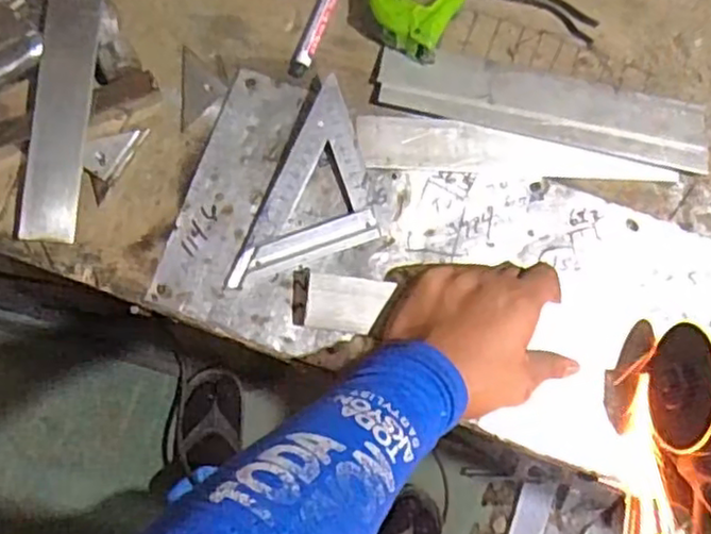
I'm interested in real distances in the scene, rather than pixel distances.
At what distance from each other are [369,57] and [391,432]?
29.6 cm

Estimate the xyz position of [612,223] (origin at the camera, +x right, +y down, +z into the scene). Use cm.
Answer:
(19.0, -3.2, 53.3)

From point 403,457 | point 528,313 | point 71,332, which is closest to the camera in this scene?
point 403,457

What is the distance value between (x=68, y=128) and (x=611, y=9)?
41.8 cm

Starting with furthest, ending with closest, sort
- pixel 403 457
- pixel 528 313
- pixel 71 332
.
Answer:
pixel 71 332 → pixel 528 313 → pixel 403 457

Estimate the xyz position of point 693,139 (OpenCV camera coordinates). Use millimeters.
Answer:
(250, -94, 536)

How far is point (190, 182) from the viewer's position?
20.70 inches

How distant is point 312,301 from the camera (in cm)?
50.2

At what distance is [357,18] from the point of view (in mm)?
547

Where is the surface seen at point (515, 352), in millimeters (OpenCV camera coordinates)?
(101, 54, 454)

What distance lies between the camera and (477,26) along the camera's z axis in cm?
54.8

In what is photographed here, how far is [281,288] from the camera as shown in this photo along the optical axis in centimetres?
52.0

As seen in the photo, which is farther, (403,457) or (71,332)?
(71,332)

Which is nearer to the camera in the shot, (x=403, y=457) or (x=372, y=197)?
(x=403, y=457)

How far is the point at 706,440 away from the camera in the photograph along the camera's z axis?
0.45 meters

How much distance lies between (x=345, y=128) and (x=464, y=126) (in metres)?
0.09

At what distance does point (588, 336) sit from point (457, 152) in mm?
165

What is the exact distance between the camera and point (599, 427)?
514 millimetres

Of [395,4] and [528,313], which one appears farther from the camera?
[395,4]

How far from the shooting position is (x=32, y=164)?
0.51 meters

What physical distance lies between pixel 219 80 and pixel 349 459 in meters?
0.32

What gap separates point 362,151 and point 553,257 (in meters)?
0.16

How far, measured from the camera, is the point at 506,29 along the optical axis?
550 mm
